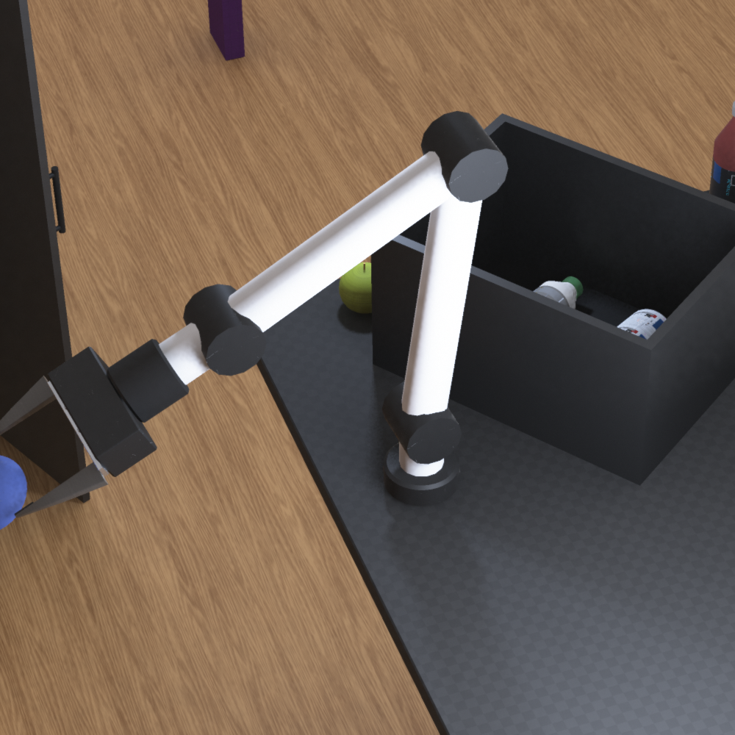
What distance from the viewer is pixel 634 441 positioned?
2944mm

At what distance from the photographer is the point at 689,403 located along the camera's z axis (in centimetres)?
301.8

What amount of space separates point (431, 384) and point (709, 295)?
361 mm

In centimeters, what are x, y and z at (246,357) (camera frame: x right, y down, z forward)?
(-13.4, -1.1, 270.8)

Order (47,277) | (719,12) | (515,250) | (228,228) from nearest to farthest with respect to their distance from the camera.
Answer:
(515,250)
(47,277)
(228,228)
(719,12)

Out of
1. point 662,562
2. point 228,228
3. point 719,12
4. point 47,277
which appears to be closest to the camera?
point 662,562

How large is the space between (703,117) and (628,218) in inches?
70.14

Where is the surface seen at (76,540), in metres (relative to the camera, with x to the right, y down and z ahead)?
(-0.480, 0.285, 4.011)

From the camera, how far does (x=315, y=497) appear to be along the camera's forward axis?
13.377 feet

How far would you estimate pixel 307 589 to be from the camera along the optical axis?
3.92 m

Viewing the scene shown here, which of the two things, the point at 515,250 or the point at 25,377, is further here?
the point at 25,377

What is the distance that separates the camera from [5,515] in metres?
2.70

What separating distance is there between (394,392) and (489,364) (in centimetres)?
15.8

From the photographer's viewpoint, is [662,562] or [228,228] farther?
[228,228]

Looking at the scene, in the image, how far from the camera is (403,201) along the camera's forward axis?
2.67m

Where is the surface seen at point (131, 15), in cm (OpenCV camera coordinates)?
(-50.2, -74.9, 518.2)

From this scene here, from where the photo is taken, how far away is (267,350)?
318.2 cm

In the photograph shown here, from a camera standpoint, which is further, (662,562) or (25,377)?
(25,377)

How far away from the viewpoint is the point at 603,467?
300.5cm

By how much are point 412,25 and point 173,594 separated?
168.3 cm

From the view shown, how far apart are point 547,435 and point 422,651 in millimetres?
380

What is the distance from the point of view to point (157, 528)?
13.220 ft

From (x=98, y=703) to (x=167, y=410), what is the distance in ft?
2.19
